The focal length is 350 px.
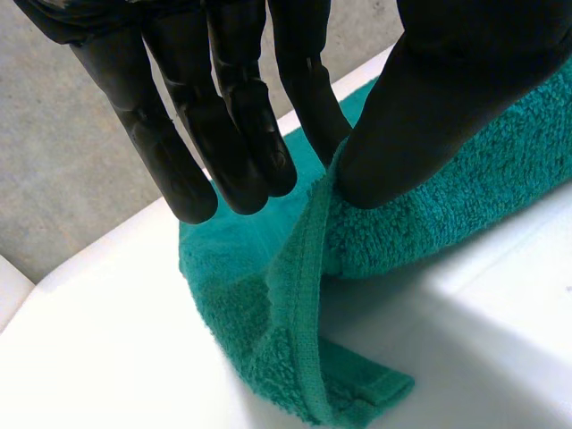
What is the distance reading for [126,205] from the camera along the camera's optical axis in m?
0.601

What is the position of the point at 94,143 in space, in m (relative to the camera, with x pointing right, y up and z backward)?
(-0.309, 0.119, -0.559)

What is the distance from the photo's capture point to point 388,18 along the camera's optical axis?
659 mm

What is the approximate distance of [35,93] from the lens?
0.516m

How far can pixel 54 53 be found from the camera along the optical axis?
509mm

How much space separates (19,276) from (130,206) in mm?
200

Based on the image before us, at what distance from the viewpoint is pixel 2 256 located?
1.800ft

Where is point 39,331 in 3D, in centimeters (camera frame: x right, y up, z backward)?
(-27.6, -12.7, -38.8)

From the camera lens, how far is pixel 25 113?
0.519 m

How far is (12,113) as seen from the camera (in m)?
0.514

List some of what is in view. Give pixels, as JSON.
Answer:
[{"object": "towel", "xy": [269, 313]}]

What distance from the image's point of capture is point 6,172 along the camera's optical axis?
0.532m

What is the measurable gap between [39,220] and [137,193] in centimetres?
15.5

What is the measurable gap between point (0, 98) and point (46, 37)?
11.0 cm

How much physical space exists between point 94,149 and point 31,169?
0.096 metres
